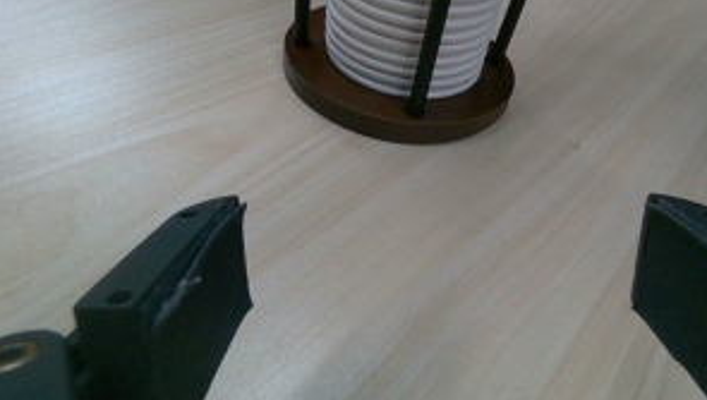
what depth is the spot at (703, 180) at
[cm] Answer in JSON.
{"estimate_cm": 22.6}

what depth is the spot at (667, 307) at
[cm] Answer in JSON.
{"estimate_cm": 8.3}

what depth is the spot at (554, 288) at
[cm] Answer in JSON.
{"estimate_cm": 17.0}

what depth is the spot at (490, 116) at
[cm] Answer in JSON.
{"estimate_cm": 22.0}

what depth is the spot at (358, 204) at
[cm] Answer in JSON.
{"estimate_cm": 18.5}

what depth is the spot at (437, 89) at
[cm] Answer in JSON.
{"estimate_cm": 21.2}

